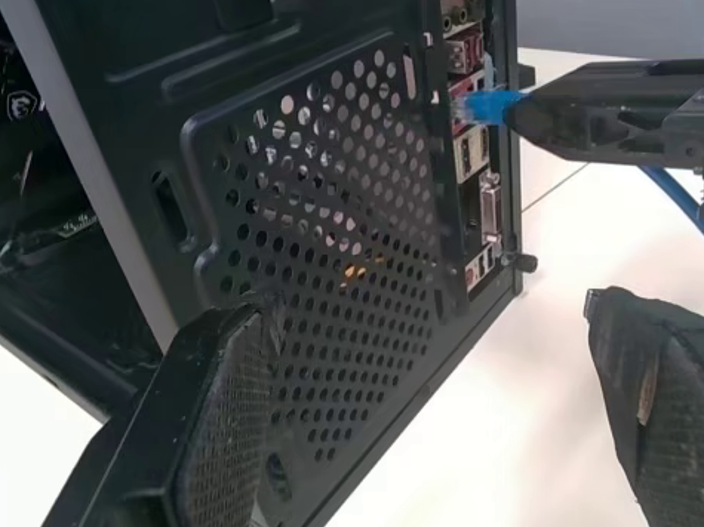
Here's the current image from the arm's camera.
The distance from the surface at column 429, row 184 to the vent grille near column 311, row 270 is seven centimetres.
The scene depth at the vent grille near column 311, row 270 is eighteen centimetres.
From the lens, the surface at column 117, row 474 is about six centimetres away.
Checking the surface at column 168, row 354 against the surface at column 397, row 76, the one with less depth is the surface at column 168, row 354.
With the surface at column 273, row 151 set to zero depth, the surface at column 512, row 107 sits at five centimetres.
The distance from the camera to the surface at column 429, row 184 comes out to twenty-two centimetres.
